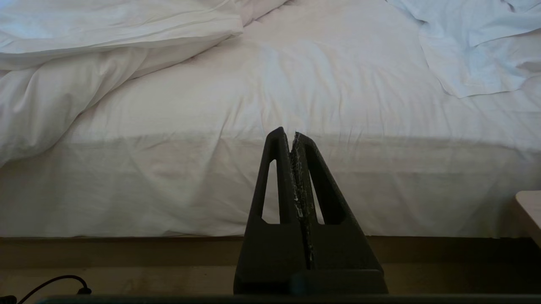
What's the depth of the surface at (426,191) in this frame? [m] Answer in a sentence. The surface at (426,191) lies at roughly 0.431 m from the camera.
Find the distance between the surface at (103,212) and the surface at (90,129). [m] Answer in a sentence. From the surface at (103,212) to the surface at (90,129) it is 0.159 m.
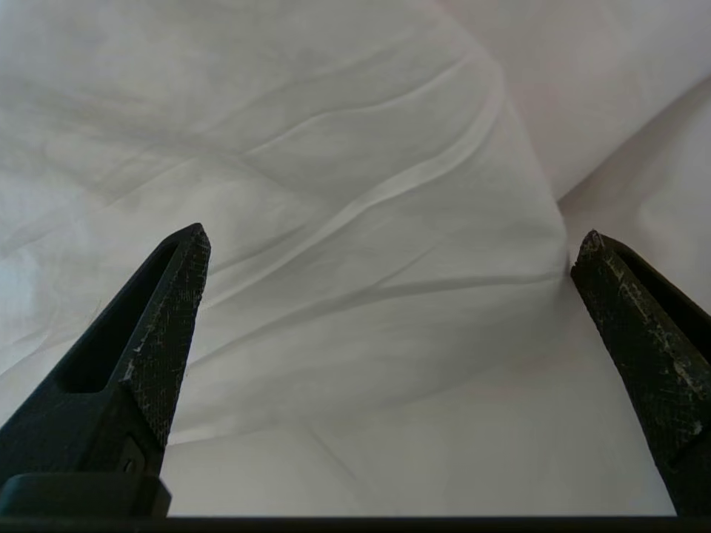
What's the depth of the surface at (487,322) in this frame? [m] Answer in a sentence. The surface at (487,322) lies at roughly 0.126 m from the camera.
Find the distance between the surface at (487,322) and the surface at (435,428). [m] Answer in a sentence. From the surface at (487,322) to the surface at (435,428) it is 0.055 m.
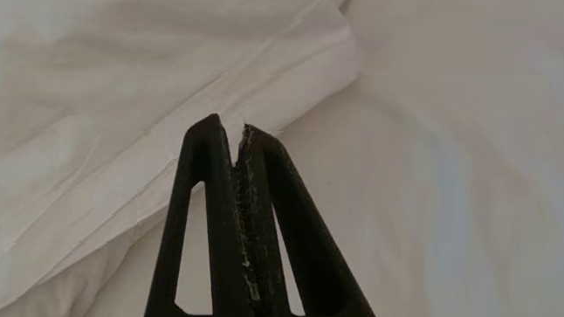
What's the depth of the surface at (178,120) in this frame? [m] Answer in a sentence. The surface at (178,120) lies at roughly 0.380 m from the camera.
Find the distance between the surface at (229,93) and the surface at (178,120). [m] Answer in a sentence. From the surface at (229,93) to the surface at (178,120) it is 0.040 m.
